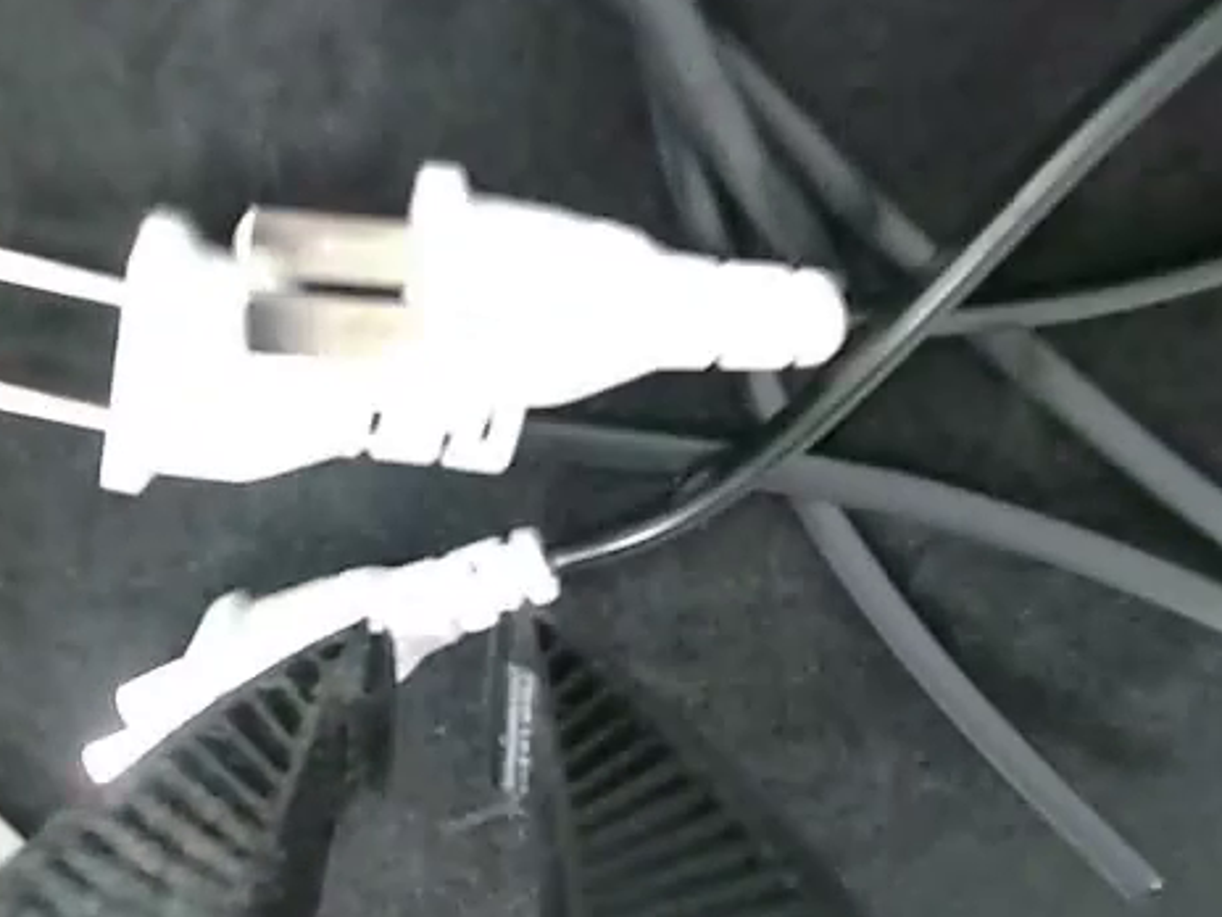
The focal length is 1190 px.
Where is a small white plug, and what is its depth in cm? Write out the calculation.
Position in the image: (404, 343)
Endpoints: (119, 337), (840, 300)
Size in the image = sqrt((840 - 119)**2 + (337 - 300)**2) = 722 px
Physical size ~ 6.2 cm
Distance from the camera = focal length * physical size / size in the image = 1190 * 6.2 / 722 = 10.2 cm
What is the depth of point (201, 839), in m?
0.097
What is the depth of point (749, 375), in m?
0.114
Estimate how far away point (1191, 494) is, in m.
0.119
